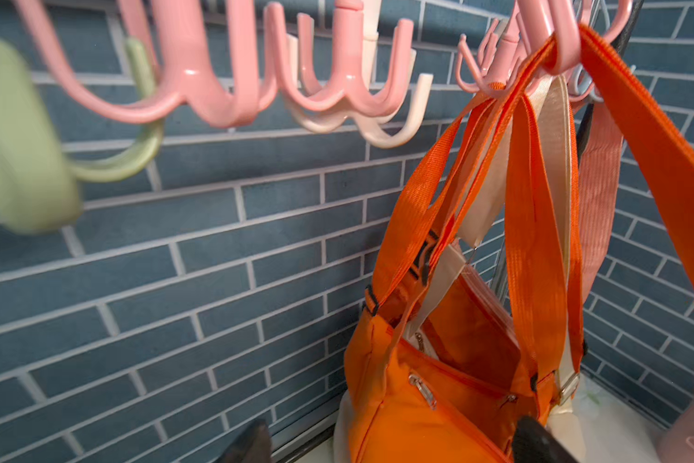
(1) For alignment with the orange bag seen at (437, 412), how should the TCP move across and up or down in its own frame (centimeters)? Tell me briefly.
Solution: It's 4.5cm right and 18.8cm down in the gripper's frame.
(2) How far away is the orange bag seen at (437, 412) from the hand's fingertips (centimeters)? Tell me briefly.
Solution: Distance is 23.9cm.
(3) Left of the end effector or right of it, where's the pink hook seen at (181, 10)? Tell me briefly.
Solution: From what I can see, left.
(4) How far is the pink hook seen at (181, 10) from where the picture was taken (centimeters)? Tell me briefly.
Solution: About 8.9cm.
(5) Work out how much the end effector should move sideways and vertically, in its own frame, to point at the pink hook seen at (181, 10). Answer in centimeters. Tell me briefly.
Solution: It's 6.0cm left and 10.4cm up in the gripper's frame.
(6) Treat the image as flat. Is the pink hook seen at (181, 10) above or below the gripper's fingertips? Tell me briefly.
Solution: The pink hook seen at (181, 10) appears above the gripper's fingertips in the image.
